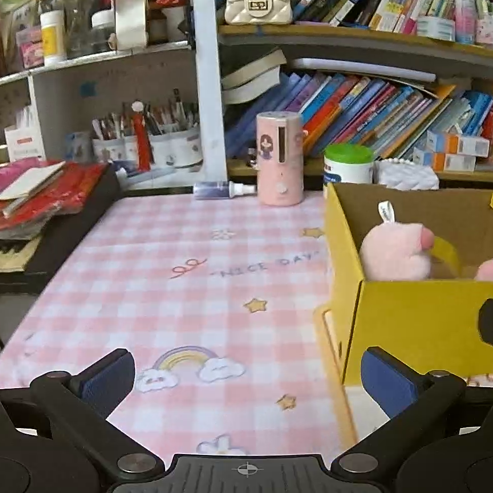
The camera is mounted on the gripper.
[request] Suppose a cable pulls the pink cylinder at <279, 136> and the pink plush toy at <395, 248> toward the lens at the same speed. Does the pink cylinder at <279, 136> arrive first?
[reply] No
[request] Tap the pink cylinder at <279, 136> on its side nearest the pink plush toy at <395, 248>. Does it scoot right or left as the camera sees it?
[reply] Left
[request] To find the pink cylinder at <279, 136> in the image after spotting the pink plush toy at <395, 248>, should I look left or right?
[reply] Left
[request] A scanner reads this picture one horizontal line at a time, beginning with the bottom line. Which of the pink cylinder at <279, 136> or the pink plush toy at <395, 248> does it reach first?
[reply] The pink plush toy
